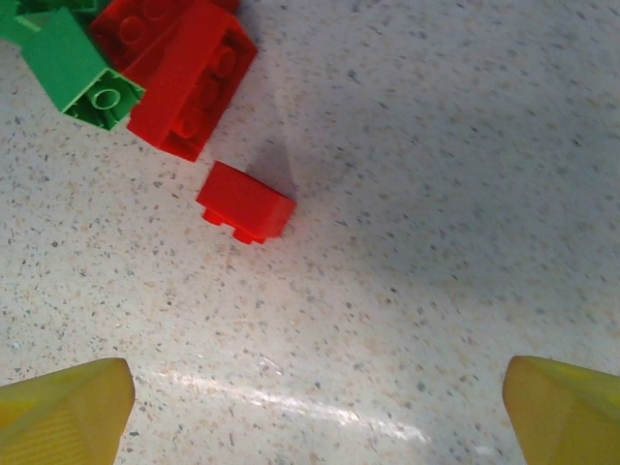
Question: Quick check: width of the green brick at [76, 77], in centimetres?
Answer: about 3.1 centimetres

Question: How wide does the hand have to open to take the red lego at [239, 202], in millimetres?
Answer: about 21 millimetres

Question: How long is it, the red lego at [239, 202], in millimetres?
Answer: about 39 millimetres

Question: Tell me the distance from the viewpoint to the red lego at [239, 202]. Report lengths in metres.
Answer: about 0.152 metres

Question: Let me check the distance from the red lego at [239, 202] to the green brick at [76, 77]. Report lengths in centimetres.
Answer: about 9.7 centimetres

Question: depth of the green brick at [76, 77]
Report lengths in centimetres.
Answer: about 16.8 centimetres

